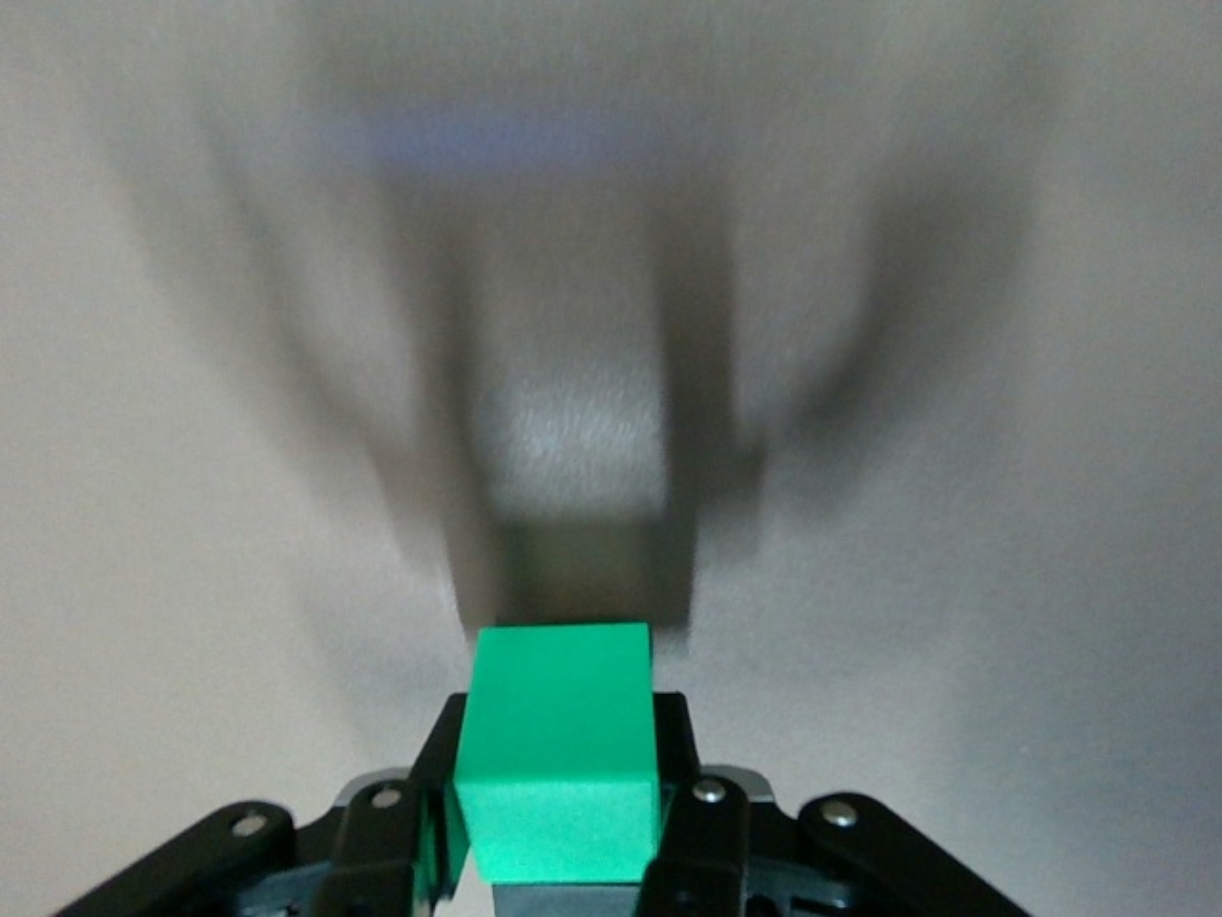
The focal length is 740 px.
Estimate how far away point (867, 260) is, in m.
0.12
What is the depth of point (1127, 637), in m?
0.16
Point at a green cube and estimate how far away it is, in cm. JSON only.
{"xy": [558, 746], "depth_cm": 12.4}
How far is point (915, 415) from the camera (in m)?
0.13
